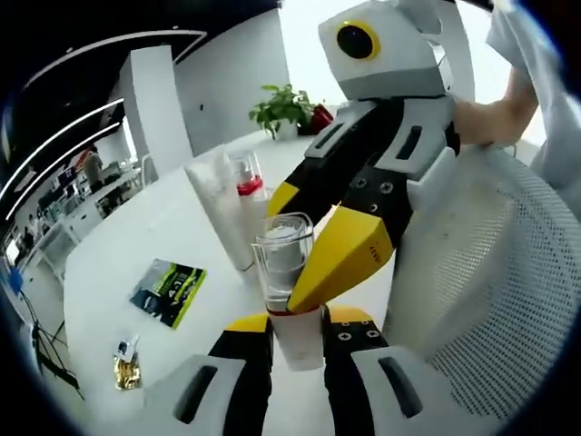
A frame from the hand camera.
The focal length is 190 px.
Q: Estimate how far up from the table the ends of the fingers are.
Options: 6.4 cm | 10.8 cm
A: 10.8 cm
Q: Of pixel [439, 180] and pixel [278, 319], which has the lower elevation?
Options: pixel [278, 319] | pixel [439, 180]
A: pixel [278, 319]
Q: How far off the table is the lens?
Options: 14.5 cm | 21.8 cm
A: 21.8 cm
